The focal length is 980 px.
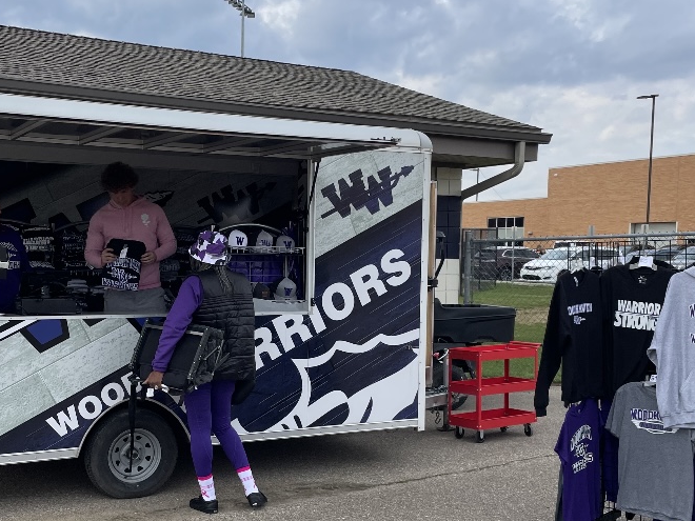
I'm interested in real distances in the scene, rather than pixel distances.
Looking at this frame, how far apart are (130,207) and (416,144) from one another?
2211 mm

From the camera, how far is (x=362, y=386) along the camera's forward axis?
7229 mm

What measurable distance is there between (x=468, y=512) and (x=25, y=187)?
4847mm

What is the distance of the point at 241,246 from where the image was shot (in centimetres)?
862

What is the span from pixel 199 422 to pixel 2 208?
3448 mm

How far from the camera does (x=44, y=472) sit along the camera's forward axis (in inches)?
277

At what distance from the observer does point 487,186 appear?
1219cm

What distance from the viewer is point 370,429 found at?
7234 millimetres

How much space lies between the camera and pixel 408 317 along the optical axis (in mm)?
7480

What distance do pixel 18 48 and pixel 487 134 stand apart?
5.21 metres

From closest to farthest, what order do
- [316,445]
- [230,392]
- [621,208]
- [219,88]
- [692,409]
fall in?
[692,409] → [230,392] → [316,445] → [219,88] → [621,208]

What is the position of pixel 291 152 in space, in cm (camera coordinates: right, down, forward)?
(-42, -81, 740)

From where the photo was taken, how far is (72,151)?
804 centimetres

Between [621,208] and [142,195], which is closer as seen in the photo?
[142,195]

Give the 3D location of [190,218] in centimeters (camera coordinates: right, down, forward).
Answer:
(-148, -40, 921)

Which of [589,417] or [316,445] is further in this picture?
[316,445]

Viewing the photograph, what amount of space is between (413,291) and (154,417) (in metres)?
2.24

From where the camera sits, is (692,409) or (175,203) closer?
(692,409)

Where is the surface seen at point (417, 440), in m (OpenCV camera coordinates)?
(0.61, 1.57, 8.51)

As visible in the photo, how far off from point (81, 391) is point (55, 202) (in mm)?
3078

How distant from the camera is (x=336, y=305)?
23.4 feet

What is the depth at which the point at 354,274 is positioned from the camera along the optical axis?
23.7 ft

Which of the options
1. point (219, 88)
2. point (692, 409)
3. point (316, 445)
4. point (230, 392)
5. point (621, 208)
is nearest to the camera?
point (692, 409)
